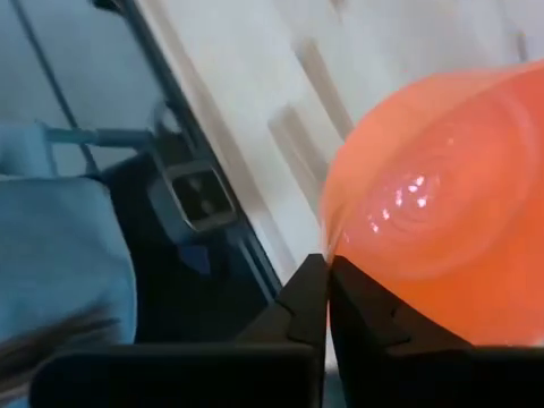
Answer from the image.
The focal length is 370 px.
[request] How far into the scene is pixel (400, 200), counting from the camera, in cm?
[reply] roughly 12.4 cm
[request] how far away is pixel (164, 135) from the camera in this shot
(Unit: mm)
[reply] roughly 273 mm
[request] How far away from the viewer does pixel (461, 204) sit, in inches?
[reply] roughly 5.1 in
